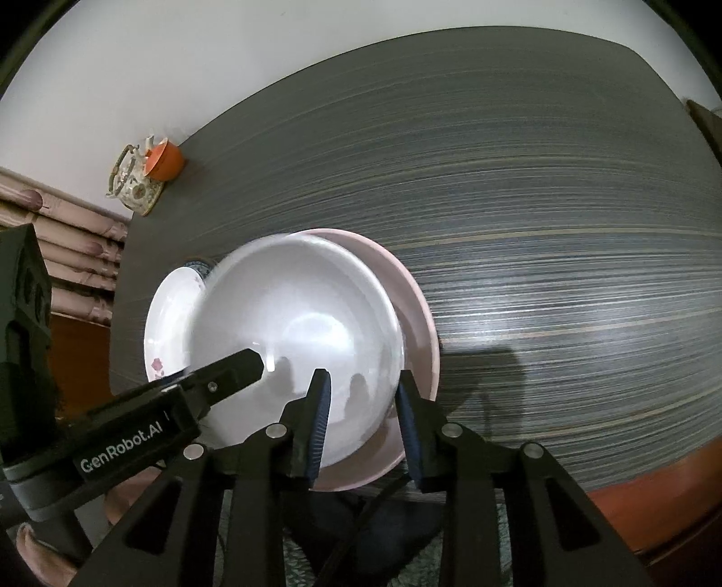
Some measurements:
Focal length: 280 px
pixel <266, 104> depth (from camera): 35.4 cm
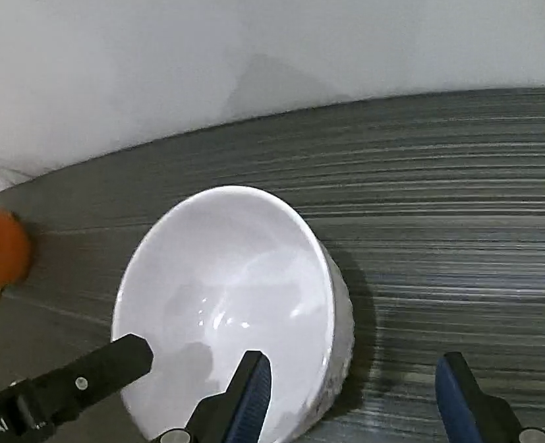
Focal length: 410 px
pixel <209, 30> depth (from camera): 22.1 cm
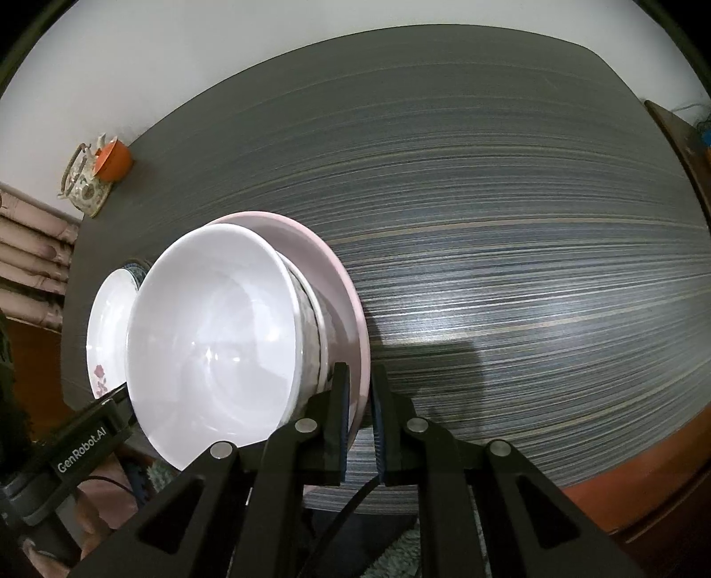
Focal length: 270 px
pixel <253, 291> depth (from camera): 14.7 cm
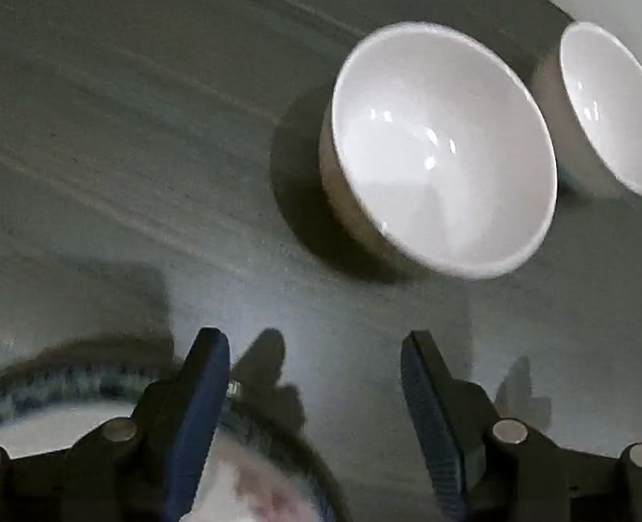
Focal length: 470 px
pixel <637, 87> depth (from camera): 24.5 cm
